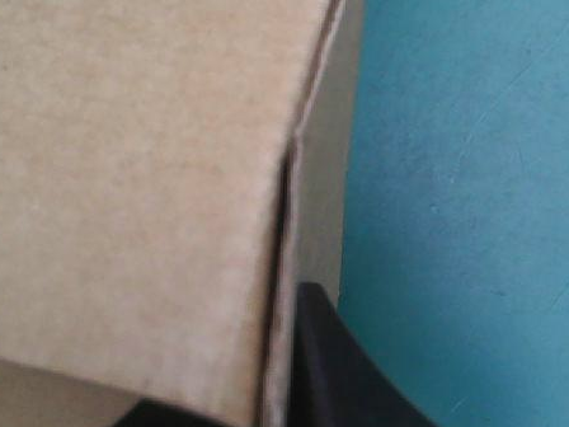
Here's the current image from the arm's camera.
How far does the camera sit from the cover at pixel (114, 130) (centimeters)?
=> roughly 9.9 centimeters
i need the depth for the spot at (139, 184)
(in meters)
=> roughly 0.094 meters
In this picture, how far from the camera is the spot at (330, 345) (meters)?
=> roughly 0.096 meters
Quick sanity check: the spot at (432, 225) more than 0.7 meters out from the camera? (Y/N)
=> N
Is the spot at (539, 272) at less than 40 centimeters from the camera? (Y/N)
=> Y
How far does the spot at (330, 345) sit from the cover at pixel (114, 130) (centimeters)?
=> roughly 4.7 centimeters
